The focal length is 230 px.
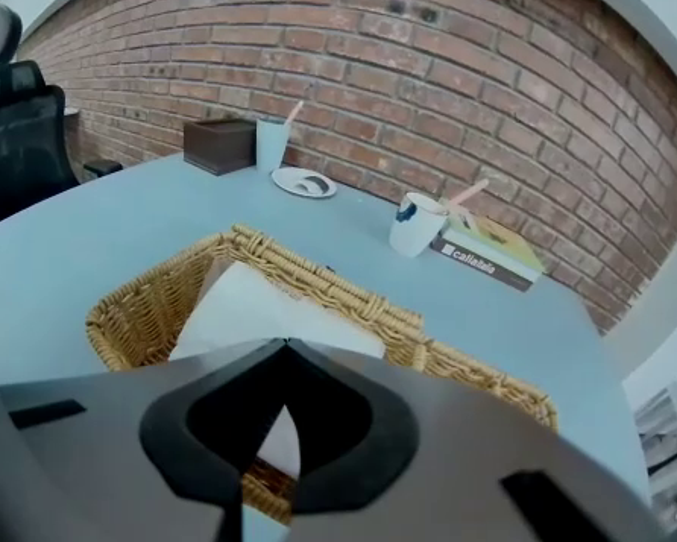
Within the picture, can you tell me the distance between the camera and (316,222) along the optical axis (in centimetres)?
40.0

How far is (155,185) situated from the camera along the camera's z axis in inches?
12.84

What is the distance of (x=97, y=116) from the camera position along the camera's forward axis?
0.596m

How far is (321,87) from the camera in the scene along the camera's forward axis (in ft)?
1.445

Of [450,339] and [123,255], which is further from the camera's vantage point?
[450,339]

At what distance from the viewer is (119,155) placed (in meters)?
0.707

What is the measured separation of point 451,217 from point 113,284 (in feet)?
1.833

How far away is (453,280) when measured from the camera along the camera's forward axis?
0.402 m

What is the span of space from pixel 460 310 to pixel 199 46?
36.07 inches

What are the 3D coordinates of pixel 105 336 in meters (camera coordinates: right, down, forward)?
(-0.129, 0.044, 0.091)

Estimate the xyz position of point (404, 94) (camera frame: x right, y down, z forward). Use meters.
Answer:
(0.163, -0.377, 0.419)

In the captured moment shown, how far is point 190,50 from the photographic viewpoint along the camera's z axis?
403 mm

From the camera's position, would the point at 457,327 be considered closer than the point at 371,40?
Yes

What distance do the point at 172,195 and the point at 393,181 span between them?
496 millimetres

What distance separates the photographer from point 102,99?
0.536 meters

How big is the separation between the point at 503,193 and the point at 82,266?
0.795 m

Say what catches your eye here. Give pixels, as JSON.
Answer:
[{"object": "tissues", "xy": [263, 304]}]

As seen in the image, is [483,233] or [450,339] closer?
[450,339]
